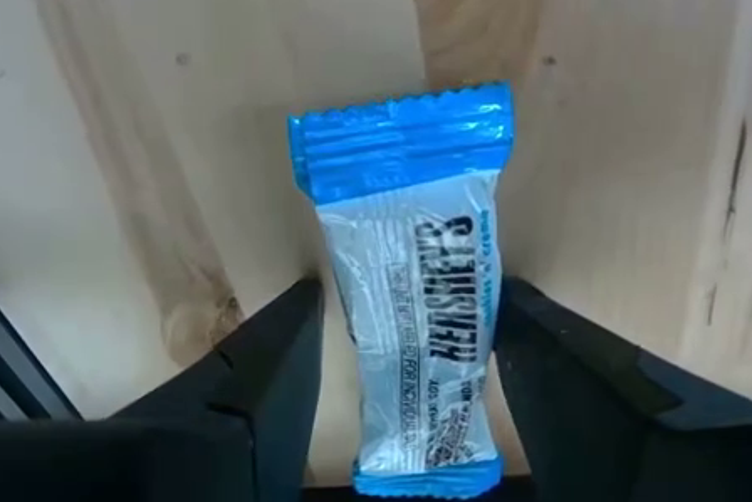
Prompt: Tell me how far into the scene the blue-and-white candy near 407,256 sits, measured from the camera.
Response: I'd say 82 millimetres.

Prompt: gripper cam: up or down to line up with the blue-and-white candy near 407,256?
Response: Camera frame says up.

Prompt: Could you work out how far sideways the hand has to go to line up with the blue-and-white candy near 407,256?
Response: Around 5 millimetres to the left.

